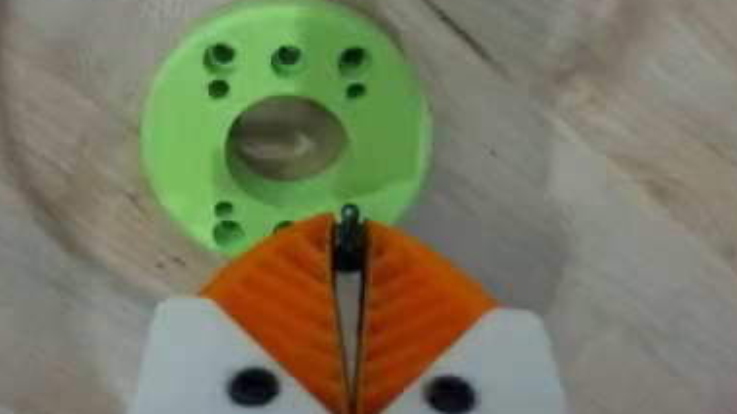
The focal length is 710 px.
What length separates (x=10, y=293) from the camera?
0.255 m

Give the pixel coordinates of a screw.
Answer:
(349,233)

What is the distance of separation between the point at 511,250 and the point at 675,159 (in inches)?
2.49

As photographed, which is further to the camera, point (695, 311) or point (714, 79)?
point (695, 311)

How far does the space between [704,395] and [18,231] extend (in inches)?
10.87

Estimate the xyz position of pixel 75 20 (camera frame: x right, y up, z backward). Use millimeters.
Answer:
(-88, 56, -211)

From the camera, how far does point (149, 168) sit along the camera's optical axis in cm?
21.5

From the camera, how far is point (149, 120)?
0.208 m

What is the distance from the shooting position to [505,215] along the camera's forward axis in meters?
0.255

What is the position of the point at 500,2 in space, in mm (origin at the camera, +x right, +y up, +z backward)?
(40, 62, -218)

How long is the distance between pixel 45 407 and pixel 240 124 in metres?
0.149

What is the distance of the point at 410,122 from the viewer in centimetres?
21.3

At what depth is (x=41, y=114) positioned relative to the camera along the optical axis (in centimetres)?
22.4

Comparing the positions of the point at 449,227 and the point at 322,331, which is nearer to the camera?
the point at 322,331

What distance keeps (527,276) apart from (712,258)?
68 millimetres

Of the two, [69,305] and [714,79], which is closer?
[714,79]

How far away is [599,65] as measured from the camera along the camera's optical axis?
9.07 inches

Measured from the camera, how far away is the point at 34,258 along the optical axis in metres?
0.249
